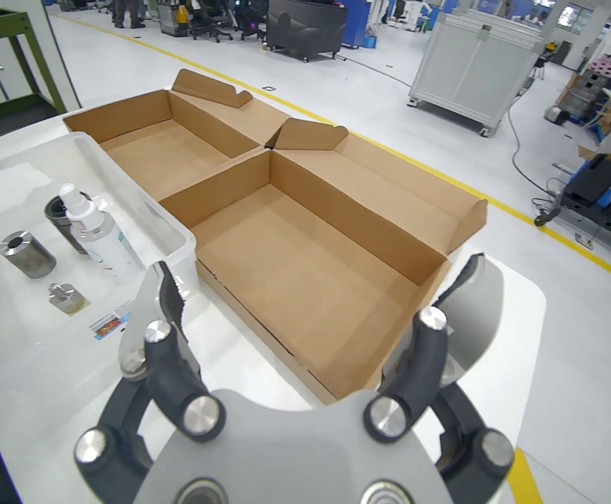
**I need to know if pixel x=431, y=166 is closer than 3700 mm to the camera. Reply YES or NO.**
YES

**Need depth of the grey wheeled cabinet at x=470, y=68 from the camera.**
Maybe 223.9 cm.

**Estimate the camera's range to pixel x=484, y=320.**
That's 8.3 cm.

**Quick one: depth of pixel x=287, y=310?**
It's 31.5 cm away.

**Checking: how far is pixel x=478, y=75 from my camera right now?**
Around 223.1 cm.

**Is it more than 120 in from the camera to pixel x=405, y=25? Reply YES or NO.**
YES

